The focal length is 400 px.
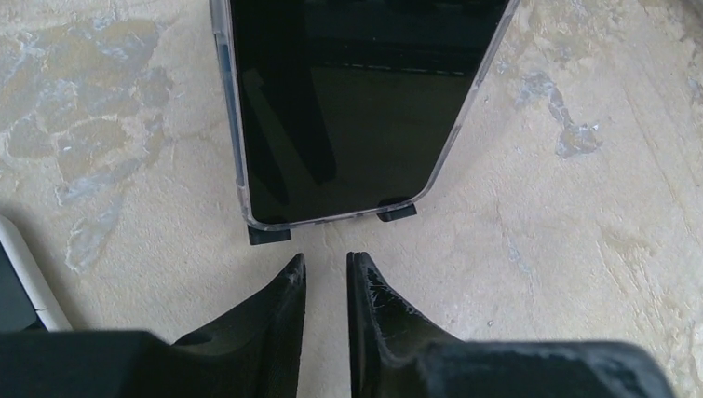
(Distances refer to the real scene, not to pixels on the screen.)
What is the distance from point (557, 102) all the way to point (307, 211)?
0.555 feet

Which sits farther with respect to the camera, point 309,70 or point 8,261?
point 8,261

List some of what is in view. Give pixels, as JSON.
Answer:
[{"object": "clear case", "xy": [242, 171]}]

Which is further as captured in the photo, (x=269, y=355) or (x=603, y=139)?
(x=603, y=139)

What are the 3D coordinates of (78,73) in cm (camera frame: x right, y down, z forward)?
(-11.8, -5.4, 17.2)

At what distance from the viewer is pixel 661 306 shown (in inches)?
8.31

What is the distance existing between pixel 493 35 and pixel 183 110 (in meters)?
0.134

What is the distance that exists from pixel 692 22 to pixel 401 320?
335 mm

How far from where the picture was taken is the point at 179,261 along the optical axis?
0.163 meters

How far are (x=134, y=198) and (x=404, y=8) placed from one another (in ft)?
0.432

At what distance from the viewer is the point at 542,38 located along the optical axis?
0.788 feet

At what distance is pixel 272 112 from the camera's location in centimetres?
10.8

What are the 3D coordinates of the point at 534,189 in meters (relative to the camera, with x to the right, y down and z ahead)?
(0.097, -0.005, 0.211)

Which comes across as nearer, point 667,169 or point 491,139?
point 491,139

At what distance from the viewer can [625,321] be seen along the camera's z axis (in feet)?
0.669

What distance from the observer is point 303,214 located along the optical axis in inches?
5.97

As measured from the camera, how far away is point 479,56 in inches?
4.44

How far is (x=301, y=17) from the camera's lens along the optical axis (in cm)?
9.0
